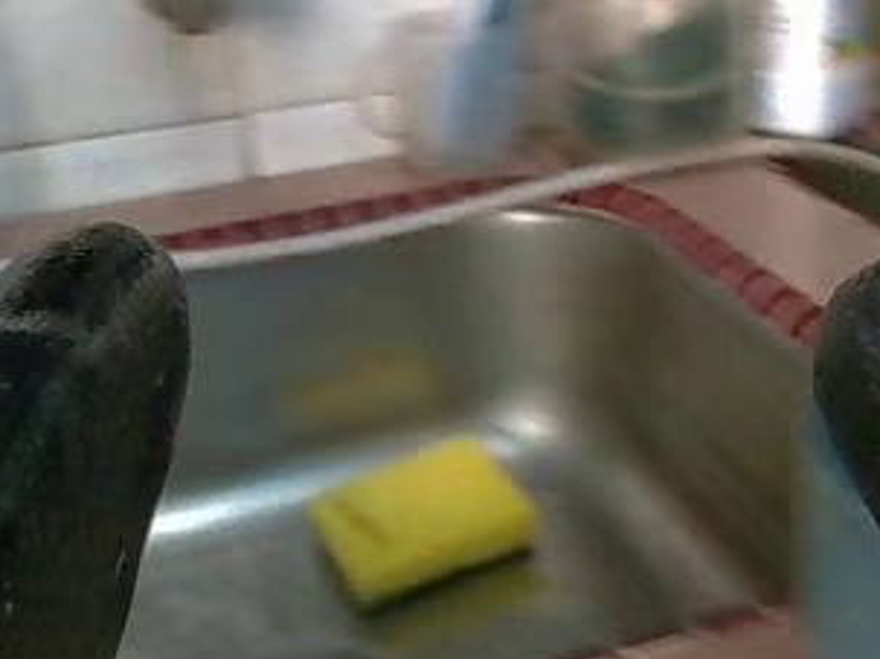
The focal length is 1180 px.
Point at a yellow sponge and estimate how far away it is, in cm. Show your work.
Position in the image: (422, 515)
Opposite edges: (326, 562), (517, 484)
Apparent size = √((517 − 326)² + (562 − 484)²) = 206 px
Actual size ≈ 9.9 cm
Distance from the camera = focal length × actual size ÷ apparent size = 1180 × 9.9 ÷ 206 = 56.7 cm
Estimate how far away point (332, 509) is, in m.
0.565
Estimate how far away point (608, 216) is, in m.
0.569
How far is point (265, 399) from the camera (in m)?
0.585
